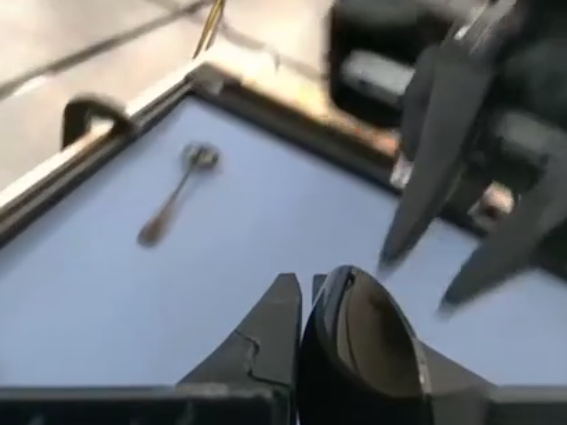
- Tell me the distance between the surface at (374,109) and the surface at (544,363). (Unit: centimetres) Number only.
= 38.0
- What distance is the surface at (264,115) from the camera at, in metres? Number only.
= 0.593
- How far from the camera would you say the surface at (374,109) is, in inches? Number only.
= 8.7
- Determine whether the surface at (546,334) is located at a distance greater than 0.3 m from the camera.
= yes
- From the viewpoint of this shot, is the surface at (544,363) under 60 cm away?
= yes
